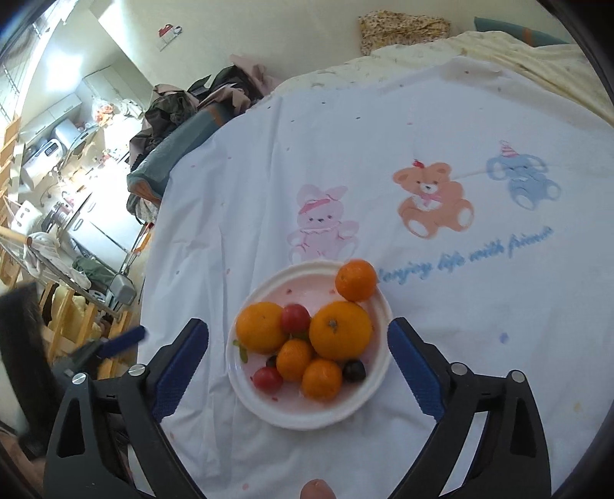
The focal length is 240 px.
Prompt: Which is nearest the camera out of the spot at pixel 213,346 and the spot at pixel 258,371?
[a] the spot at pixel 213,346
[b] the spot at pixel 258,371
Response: b

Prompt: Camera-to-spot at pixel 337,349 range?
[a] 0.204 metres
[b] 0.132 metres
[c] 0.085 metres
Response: a

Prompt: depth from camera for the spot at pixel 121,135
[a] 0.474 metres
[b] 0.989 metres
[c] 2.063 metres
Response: c

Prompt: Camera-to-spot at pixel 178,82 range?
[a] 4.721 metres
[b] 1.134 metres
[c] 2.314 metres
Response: b

